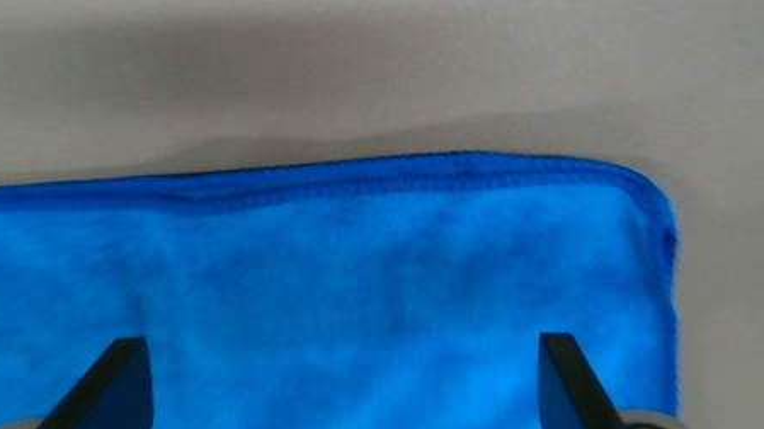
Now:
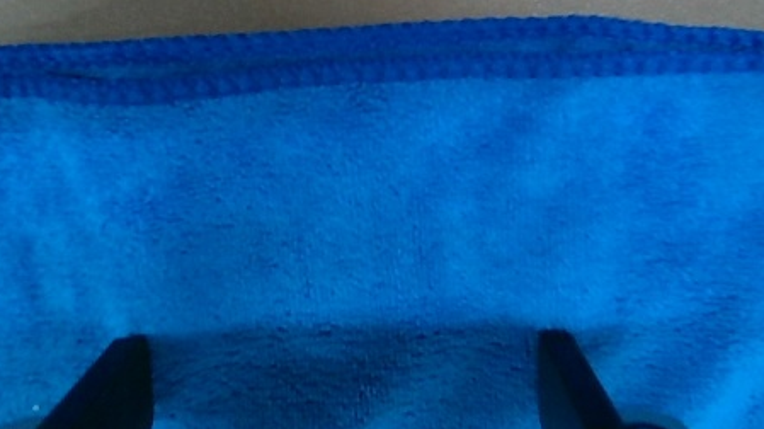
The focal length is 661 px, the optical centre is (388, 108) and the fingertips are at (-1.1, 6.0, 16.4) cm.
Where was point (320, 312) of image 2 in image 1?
[325, 337]
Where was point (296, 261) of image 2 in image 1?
[309, 306]
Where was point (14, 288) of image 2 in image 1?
[130, 327]
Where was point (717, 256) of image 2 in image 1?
[574, 295]
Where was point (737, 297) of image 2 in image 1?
[588, 320]
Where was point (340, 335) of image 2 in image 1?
[338, 351]
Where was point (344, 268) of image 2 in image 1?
[339, 309]
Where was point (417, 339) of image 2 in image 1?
[387, 353]
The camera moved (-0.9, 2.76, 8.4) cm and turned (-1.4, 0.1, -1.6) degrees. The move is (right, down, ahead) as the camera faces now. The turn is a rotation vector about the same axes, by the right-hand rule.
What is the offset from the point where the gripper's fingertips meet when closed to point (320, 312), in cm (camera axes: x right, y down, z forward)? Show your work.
In image 1: (325, 337)
Lens distortion: small
With the camera's turn undone = (325, 337) rotated by (1.4, -0.1, 1.6) degrees = (318, 317)
Parallax in y = 317 - 312 = 5 px, too small to triangulate
Depth by eye: about 14.7 cm
Right of the camera = (x - centre x) * depth / focal length = (320 - 388) * 14.7 / 661 = -1.5 cm
Down from the camera = (y - centre y) * depth / focal length = (312 - 108) * 14.7 / 661 = 4.5 cm
From the fingertips = (right, down, depth) - fingertips = (-1.5, 4.5, 14.7) - (-1.1, 6.0, 16.4) = (-0.4, -1.5, -1.7) cm
If I closed now, would that point be between the fingertips? maybe
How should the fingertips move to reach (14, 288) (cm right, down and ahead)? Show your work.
In image 1: (130, 327)
Lens distortion: small
With the camera's turn undone = (130, 327) rotated by (1.4, -0.1, 1.6) degrees = (125, 302)
Parallax in x = 125 - 14 = 111 px
Pixels from centre = 125 - 388 = -263 px
Depth = (focal length * move right - pixels from centre * move ahead) / parallax = (661 * (-0.9) - (-263) * 8.4) / 111 = (-594.9 - (-2209.2)) / 111 = 1614.3 / 111 = 14.5 cm
Right of the camera = (x - centre x) * depth / focal length = (14 - 388) * 14.5 / 661 = -8.2 cm
Down from the camera = (y - centre y) * depth / focal length = (288 - 108) * 14.5 / 661 = 3.9 cm
From the fingertips = (right, down, depth) - fingertips = (-8.2, 3.9, 14.5) - (-1.1, 6.0, 16.4) = (-7.1, -2.1, -1.9) cm
If I closed now, would that point be between the fingertips? no
